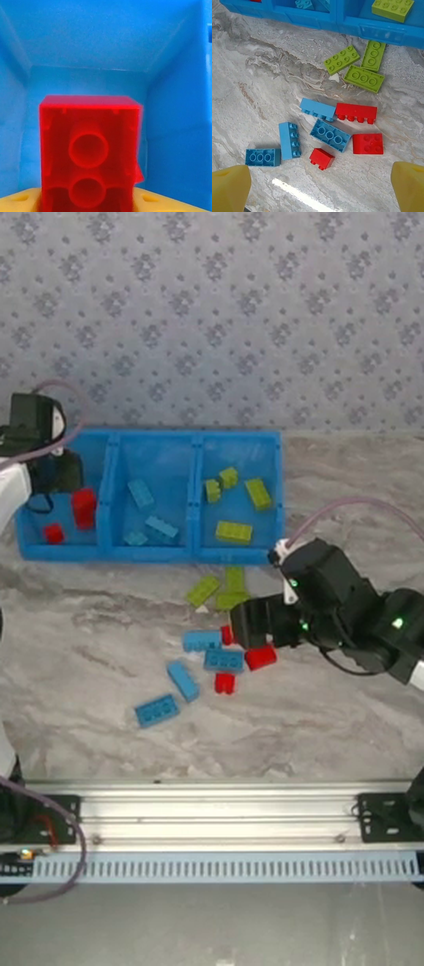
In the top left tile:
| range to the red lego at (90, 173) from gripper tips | 2.6 centimetres |
